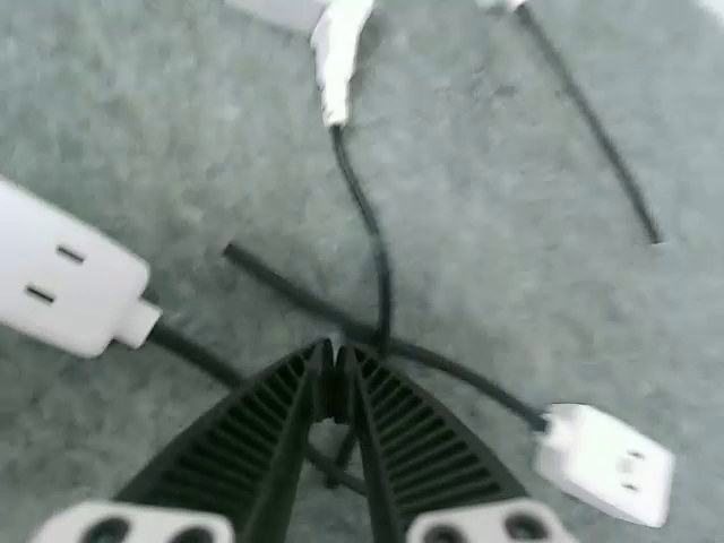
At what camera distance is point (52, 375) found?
0.14 m

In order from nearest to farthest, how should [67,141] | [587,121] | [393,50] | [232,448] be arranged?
[232,448] < [67,141] < [393,50] < [587,121]

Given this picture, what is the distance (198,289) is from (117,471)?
2.14 inches

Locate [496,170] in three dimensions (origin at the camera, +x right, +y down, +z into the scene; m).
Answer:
(0.053, -0.045, 0.222)

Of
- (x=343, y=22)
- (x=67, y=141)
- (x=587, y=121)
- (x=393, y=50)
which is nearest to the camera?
(x=67, y=141)

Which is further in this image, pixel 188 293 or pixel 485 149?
pixel 485 149

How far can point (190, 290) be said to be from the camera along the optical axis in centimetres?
15.6

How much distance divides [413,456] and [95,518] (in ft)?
0.16

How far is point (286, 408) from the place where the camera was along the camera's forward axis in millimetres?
98

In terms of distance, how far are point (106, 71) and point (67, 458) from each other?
4.51 inches

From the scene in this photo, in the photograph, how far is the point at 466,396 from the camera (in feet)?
0.62

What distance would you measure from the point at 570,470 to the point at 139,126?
182mm

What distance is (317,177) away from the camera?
18.2cm

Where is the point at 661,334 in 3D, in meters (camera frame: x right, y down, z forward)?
(0.136, 0.029, 0.242)

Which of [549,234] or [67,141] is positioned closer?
[67,141]

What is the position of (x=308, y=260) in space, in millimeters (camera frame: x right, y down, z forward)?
(-22, -4, 174)

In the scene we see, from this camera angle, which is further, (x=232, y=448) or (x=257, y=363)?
(x=257, y=363)

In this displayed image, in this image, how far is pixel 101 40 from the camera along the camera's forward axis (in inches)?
6.35

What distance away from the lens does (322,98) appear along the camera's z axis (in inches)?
7.45

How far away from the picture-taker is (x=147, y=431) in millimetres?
143

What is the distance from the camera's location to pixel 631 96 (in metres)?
0.28

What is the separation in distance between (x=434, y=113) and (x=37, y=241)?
0.15 metres

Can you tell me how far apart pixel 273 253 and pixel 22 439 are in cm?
8.4
